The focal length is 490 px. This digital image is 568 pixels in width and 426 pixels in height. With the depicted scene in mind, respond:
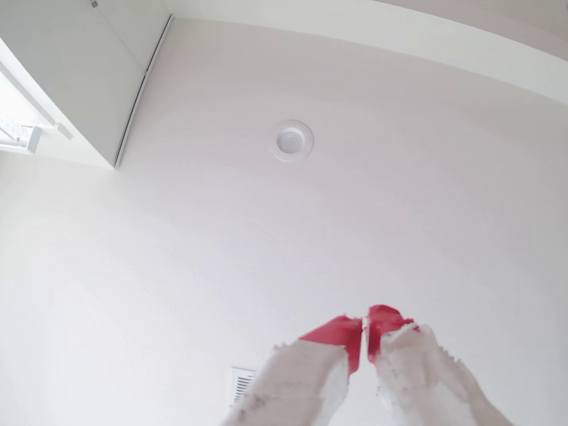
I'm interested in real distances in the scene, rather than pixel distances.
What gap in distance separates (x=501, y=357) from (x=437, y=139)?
474 mm

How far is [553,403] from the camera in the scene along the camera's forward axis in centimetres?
83.8

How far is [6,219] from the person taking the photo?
3.088ft

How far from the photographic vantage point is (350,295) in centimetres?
89.6

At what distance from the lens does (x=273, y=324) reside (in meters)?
0.89

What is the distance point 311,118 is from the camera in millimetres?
967

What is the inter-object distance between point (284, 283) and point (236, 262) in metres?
0.10

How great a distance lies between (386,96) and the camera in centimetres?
97.5

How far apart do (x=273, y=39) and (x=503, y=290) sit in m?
0.72

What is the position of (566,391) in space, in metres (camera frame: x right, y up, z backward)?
(0.613, -0.396, -0.842)

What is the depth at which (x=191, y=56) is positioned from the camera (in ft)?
3.28

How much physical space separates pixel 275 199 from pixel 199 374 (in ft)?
1.21

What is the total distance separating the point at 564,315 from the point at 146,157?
3.101 feet

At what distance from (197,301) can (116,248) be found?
0.20m

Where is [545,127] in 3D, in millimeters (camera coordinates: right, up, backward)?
(591, 201, -961)

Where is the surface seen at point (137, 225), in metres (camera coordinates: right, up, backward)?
(-0.294, -0.024, -0.931)

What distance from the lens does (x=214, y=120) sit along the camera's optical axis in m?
0.97

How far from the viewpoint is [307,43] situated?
100.1 centimetres
